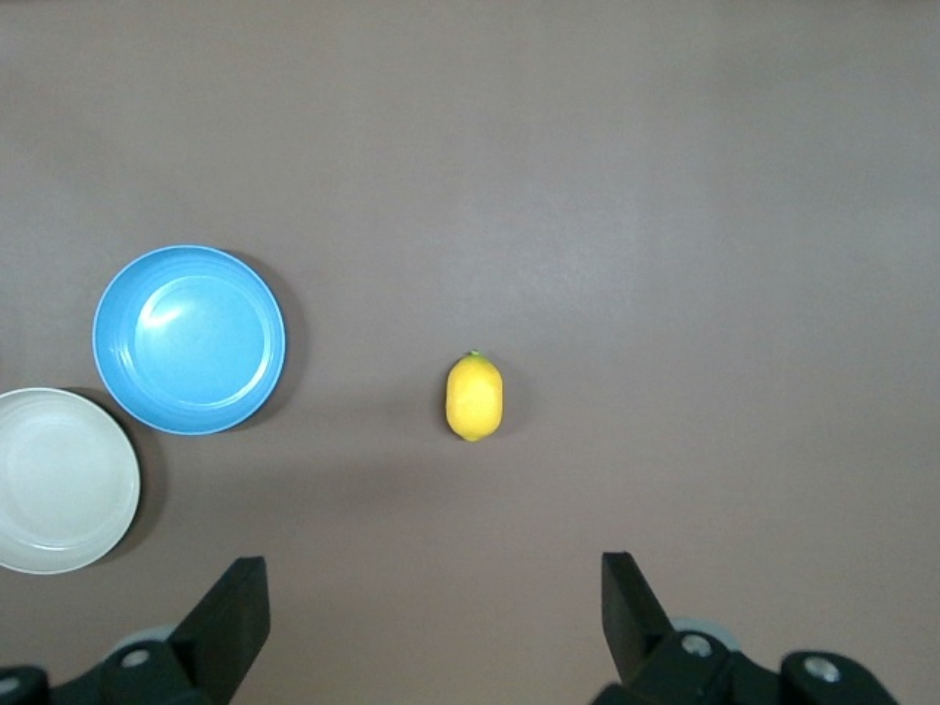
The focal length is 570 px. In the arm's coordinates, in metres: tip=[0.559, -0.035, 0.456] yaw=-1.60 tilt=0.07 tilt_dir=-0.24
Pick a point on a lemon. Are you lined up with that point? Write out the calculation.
Lemon: at (475, 381)
Where the gripper would land: (453, 393)
Offset right in the picture ≈ 0.022 m
Offset up in the picture ≈ 0.013 m
Picture right, in the arm's axes = (cos(yaw), sin(yaw)) = (cos(-1.60), sin(-1.60)) = (-0.029, -1.000)
Picture up, in the arm's axes = (-sin(yaw), cos(yaw)) = (1.000, -0.029)
Move = offset right × picture right + offset up × picture up = 0.022 × (-0.029, -1.000) + 0.013 × (1.000, -0.029) = (0.012, -0.022) m
Target = tip + move = (0.559, -0.035) + (0.012, -0.022) = (0.571, -0.057) m
Distance to move = √(0.012² + (-0.022)²) = 0.025 m
Lined up (within 0.02 m)? 0.025 ≥ 0.02, so no
